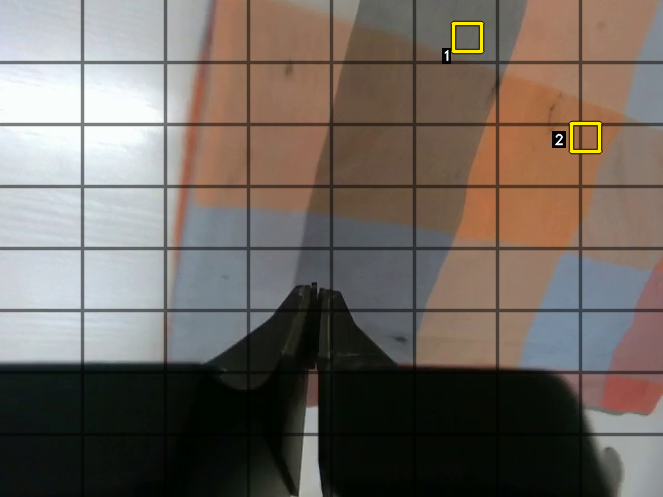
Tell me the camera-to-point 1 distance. 22.5 centimetres.
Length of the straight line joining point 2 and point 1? 11.7 centimetres.
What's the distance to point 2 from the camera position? 27.5 centimetres.
